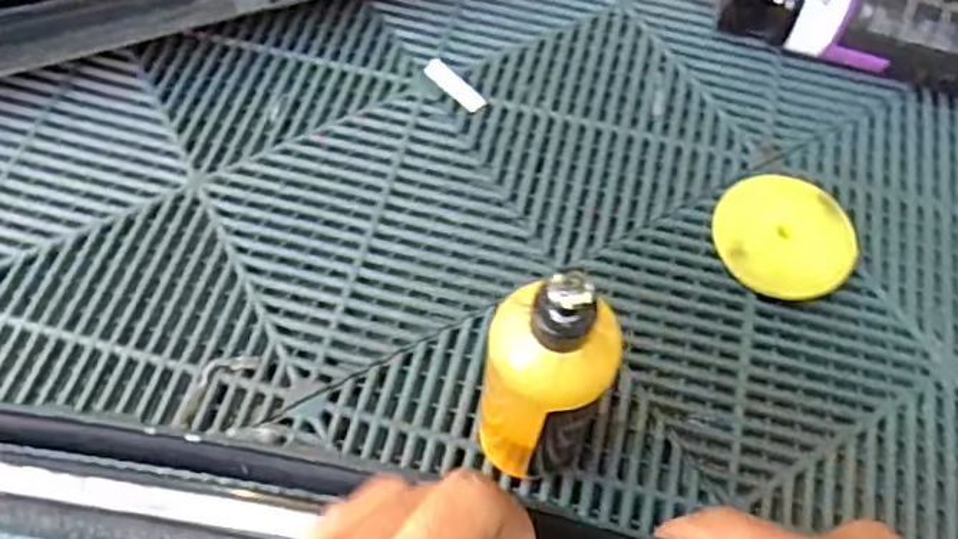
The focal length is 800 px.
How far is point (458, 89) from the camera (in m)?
0.655
